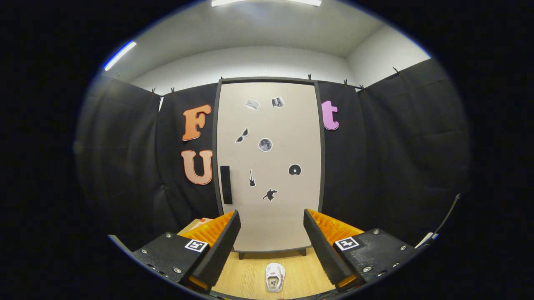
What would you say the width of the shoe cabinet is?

Approximately 34.2 cm.

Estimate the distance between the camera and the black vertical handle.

Approximately 39.3 cm.

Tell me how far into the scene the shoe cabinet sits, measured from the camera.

Approximately 41.7 cm.

